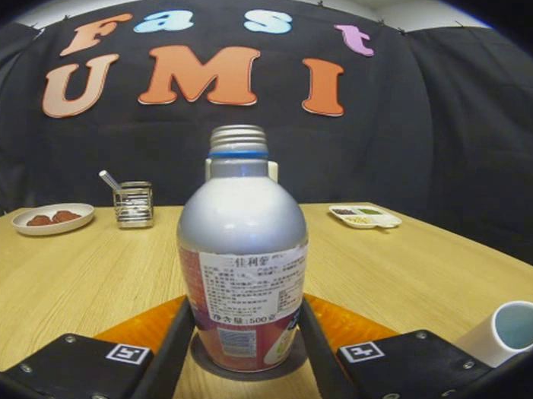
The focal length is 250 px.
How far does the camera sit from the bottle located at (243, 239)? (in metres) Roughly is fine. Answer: 0.10 m or so.
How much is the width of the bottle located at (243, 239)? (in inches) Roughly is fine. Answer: About 2 in, judging by the image.
